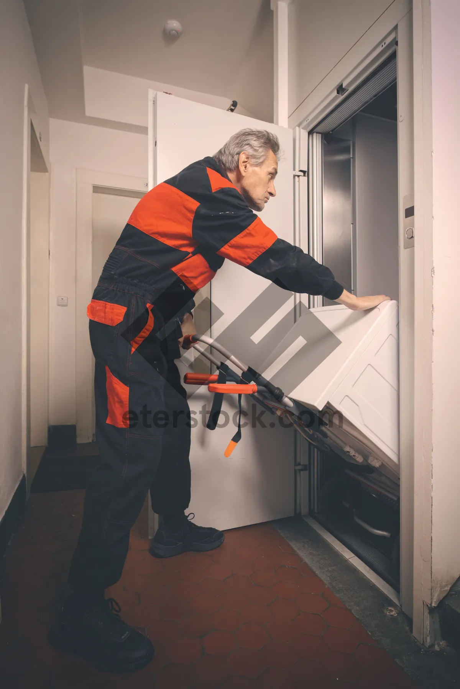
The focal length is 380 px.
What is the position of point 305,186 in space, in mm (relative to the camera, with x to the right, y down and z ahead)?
(398, -829, 1985)

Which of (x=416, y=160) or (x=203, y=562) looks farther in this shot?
(x=203, y=562)

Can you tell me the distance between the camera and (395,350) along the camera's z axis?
1303mm

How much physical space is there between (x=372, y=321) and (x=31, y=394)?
2773 mm

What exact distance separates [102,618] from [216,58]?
3345 mm

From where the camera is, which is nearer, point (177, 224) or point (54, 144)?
point (177, 224)

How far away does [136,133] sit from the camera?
10.8 ft

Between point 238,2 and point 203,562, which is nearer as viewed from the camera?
point 203,562

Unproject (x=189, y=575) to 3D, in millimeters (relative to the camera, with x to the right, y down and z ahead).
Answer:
(-159, 912, 1486)

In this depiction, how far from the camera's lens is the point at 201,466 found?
1.73m

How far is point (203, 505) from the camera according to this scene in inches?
68.9

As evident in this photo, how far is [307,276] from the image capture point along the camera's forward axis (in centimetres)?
119

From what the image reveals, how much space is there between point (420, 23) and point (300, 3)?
112 centimetres

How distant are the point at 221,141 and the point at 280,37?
85cm

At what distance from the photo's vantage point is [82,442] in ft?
10.6

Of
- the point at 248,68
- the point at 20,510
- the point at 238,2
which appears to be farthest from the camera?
the point at 248,68

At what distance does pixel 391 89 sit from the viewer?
6.90 ft

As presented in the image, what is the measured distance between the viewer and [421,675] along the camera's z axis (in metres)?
1.05

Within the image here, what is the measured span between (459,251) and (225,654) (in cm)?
142

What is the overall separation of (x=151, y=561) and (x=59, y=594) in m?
0.36

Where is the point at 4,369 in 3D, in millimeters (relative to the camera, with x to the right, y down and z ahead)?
(-987, 108, 1652)

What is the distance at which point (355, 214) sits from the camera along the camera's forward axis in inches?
84.7

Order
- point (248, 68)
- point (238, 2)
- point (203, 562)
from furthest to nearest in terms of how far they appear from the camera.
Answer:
point (248, 68) > point (238, 2) > point (203, 562)
